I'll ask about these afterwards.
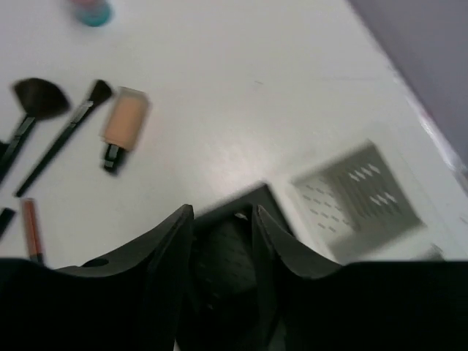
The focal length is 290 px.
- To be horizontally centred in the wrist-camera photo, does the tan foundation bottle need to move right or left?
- right
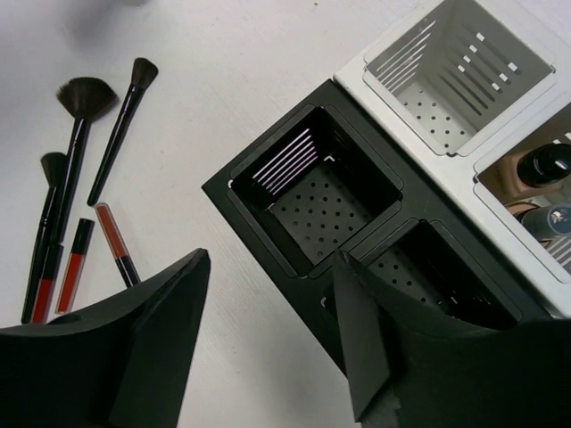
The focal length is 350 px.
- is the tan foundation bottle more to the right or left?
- right
